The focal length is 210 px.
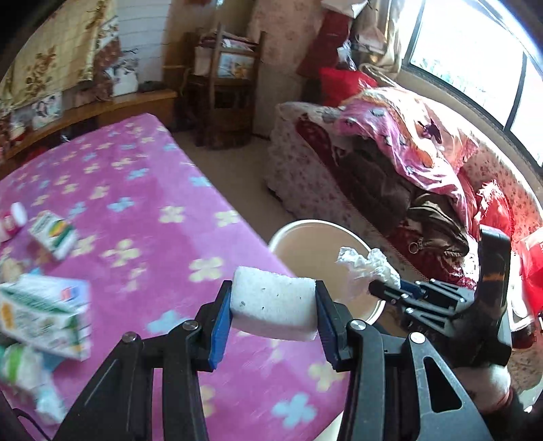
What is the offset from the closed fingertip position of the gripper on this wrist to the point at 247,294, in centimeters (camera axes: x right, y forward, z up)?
(-1.2, -2.6, 0.3)

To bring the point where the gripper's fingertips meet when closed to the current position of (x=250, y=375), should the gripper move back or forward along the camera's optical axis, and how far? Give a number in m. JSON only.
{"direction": "forward", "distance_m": 0.034}

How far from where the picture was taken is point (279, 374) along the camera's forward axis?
170 mm

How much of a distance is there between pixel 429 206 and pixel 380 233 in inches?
7.50

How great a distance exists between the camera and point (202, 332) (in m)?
0.072

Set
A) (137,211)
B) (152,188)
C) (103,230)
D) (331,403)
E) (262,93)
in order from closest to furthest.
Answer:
(331,403) → (103,230) → (137,211) → (152,188) → (262,93)

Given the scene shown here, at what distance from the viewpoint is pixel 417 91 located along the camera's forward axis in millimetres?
901

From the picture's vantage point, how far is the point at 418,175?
550 millimetres

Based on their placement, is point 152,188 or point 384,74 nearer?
point 152,188

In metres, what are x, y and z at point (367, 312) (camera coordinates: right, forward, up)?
(0.200, 0.375, -0.165)

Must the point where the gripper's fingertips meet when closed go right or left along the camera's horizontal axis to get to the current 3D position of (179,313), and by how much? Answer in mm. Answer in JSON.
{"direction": "left", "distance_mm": 95}

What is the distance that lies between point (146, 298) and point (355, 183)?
0.627 m

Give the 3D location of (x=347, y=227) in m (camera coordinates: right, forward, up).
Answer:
(0.283, 0.738, 0.022)

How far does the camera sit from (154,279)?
0.207 meters

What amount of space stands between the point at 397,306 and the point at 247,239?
20.2 cm

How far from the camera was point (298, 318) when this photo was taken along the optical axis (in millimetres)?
99

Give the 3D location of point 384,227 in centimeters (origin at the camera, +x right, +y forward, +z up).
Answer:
(35.5, 58.1, 1.9)

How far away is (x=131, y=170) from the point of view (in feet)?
1.083

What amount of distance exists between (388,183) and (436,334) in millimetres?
574

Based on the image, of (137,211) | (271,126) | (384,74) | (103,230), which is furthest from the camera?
(271,126)

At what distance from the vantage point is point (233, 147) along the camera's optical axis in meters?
1.428

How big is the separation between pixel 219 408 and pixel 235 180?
43.77 inches

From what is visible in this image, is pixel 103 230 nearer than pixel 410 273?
Yes

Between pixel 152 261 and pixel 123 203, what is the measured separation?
0.436 feet

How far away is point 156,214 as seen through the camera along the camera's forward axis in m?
0.272

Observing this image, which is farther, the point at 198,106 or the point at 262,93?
the point at 262,93

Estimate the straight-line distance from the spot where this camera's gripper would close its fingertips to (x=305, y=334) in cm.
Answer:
4.1
